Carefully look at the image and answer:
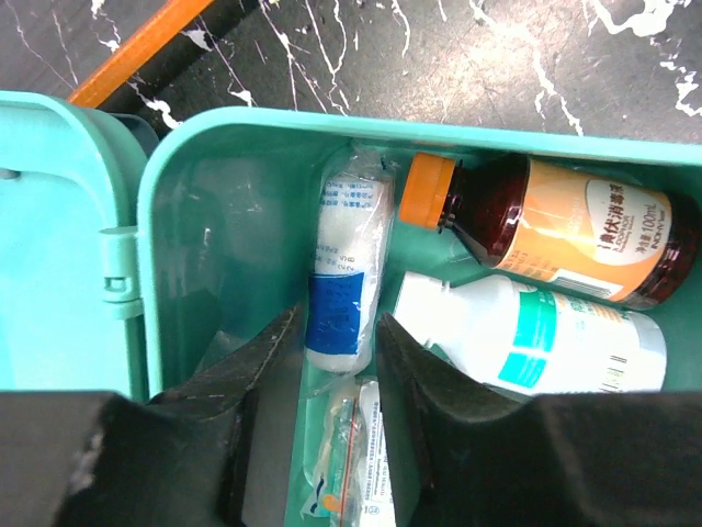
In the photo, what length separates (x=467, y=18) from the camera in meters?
0.173

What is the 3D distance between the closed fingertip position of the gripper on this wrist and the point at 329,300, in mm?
33

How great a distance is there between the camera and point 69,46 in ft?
0.694

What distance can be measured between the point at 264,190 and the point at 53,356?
105 mm

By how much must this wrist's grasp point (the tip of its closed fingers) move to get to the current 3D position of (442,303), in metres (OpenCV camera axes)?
(0.041, -0.004, 0.022)

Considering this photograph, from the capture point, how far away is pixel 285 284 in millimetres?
176

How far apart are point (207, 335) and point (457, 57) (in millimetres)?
149

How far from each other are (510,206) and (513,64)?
0.069 m

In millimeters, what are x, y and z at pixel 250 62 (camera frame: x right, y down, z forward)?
(-42, -94, 196)

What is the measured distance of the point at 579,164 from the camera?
153 millimetres

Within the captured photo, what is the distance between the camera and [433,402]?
0.072 meters

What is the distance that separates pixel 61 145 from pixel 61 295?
0.214ft

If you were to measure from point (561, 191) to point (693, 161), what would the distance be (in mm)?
83

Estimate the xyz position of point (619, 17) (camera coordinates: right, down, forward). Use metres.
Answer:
(0.106, -0.096, 0.163)

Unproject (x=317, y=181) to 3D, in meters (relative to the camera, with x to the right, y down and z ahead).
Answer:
(-0.011, -0.037, 0.189)

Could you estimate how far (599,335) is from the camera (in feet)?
0.511

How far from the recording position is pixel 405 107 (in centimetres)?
18.8

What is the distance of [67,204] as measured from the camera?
12.9 cm

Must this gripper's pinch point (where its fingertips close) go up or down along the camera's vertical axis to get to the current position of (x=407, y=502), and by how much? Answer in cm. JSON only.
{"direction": "down", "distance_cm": 1.9}

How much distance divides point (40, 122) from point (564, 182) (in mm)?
156

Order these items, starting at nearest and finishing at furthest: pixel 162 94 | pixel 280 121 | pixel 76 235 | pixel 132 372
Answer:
pixel 280 121, pixel 132 372, pixel 76 235, pixel 162 94

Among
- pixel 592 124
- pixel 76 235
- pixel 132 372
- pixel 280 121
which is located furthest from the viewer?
pixel 592 124

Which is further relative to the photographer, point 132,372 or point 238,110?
point 132,372

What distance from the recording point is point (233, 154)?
107 mm

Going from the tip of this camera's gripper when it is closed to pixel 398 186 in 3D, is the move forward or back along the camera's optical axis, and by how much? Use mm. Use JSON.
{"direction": "forward", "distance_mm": 30}

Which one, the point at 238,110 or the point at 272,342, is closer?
the point at 238,110

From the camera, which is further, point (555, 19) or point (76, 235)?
point (555, 19)
